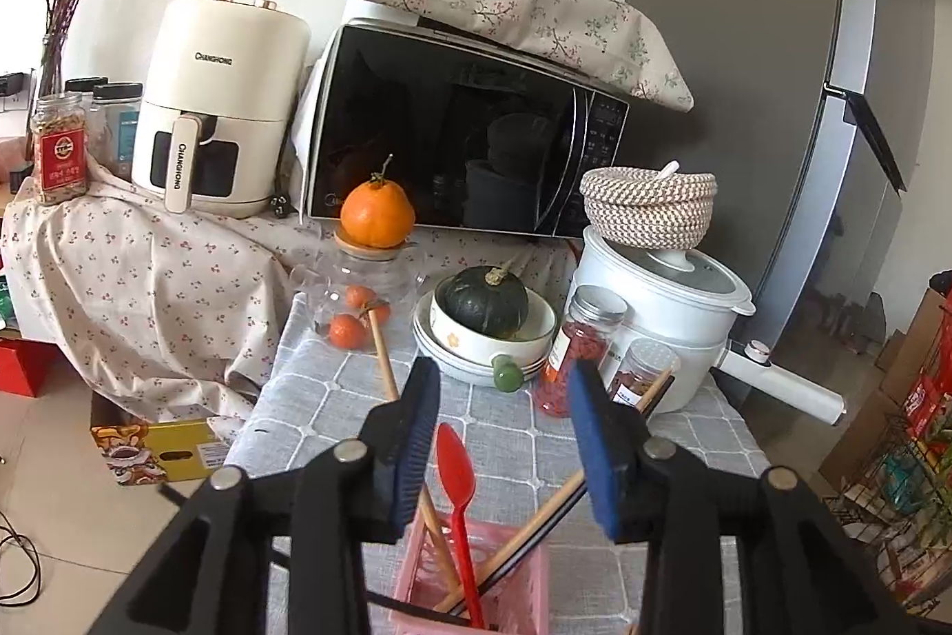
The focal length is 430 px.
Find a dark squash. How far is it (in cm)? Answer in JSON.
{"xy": [485, 298], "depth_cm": 46.8}
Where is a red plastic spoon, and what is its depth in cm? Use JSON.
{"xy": [458, 478], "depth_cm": 17.9}
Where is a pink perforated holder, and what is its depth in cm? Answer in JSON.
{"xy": [515, 606], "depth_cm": 18.9}
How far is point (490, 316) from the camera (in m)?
0.462
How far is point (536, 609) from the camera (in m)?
0.160
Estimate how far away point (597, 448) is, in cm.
8.2
